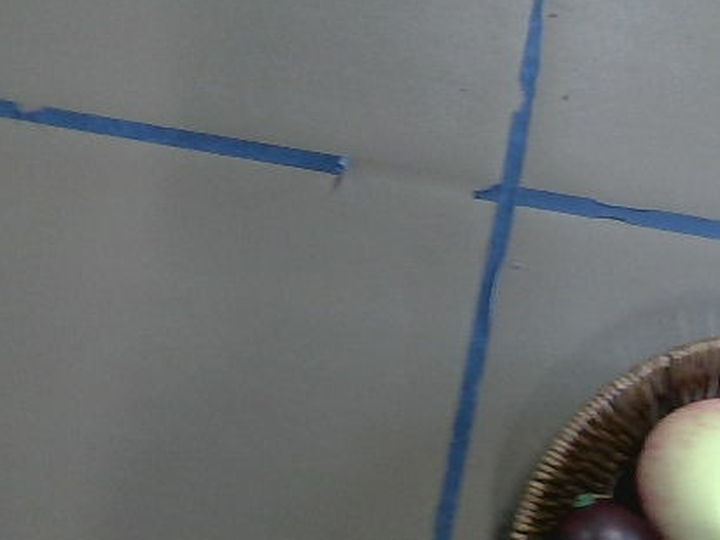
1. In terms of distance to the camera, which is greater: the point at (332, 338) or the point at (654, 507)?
the point at (332, 338)
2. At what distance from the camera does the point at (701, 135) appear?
roughly 42.6cm
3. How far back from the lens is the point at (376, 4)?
roughly 44.9cm
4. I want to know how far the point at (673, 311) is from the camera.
roughly 41.3cm
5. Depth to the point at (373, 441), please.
roughly 41.3cm
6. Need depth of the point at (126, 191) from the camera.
roughly 44.1cm
